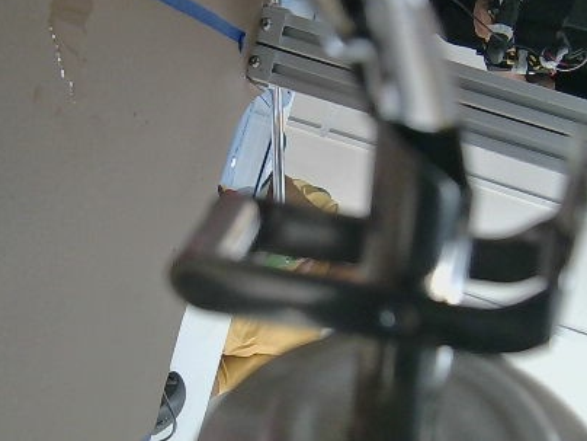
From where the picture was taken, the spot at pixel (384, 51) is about 12.8 cm away.
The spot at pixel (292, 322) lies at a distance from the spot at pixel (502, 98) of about 46.6 cm.
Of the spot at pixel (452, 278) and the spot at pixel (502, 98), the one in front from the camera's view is the spot at pixel (452, 278).
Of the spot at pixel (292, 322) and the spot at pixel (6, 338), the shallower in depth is the spot at pixel (292, 322).
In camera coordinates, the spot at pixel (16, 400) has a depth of 38.9 cm.
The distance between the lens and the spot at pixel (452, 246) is 12.9 cm.
